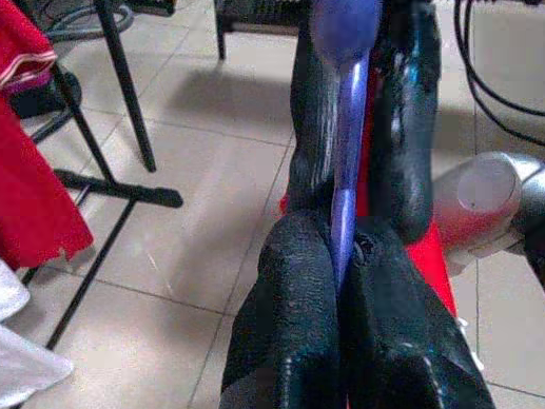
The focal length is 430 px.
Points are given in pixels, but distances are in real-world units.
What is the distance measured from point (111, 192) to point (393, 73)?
1.125 metres

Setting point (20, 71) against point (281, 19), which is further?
point (20, 71)

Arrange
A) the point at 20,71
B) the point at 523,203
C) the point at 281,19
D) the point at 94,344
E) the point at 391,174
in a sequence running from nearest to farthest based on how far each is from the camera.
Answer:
the point at 391,174
the point at 281,19
the point at 523,203
the point at 20,71
the point at 94,344

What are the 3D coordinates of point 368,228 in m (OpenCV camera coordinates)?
(0.019, 0.005, 0.083)

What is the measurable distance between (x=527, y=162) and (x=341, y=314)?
0.317 meters

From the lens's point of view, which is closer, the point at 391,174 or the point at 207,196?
the point at 391,174

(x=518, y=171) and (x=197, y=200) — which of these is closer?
(x=518, y=171)

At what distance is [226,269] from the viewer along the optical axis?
1030 mm

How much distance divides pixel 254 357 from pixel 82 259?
1.080 meters

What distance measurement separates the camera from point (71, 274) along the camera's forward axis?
1.011 m

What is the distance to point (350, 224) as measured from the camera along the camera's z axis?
78mm

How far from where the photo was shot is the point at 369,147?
4.60 inches

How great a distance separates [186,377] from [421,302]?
90.9 cm

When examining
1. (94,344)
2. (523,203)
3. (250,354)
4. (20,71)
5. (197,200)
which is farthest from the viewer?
(197,200)

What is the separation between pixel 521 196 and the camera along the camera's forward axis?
0.310 meters

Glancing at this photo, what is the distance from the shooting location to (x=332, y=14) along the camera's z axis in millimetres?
70

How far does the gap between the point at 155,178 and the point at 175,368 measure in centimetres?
53.1

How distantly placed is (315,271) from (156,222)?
1.080 meters

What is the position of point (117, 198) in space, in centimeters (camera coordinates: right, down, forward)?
(-40.9, -1.5, 114.9)

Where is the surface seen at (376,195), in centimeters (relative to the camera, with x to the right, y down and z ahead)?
(2.8, -0.2, 11.1)

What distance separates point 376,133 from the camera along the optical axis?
11.5 cm

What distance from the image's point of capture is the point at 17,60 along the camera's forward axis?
626 mm

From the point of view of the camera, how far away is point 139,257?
3.422 ft
